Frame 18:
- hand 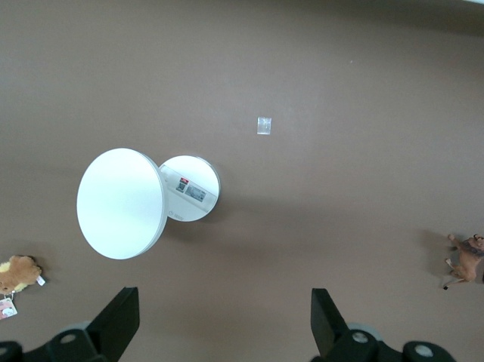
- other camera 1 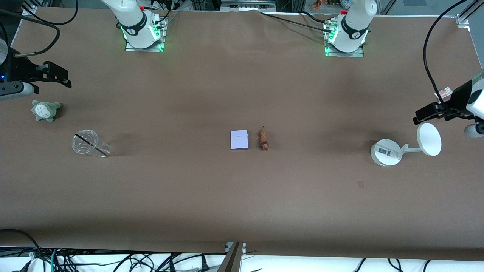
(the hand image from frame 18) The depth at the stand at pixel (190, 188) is 52.0 centimetres.
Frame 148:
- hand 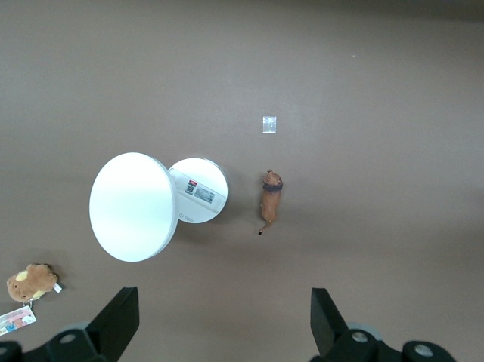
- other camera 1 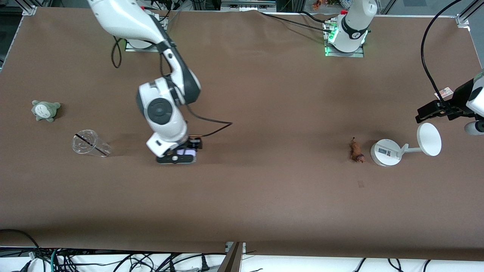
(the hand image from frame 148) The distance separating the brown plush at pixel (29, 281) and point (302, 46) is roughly 66.4 centimetres.
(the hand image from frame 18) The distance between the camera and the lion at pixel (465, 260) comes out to 52.9 centimetres.
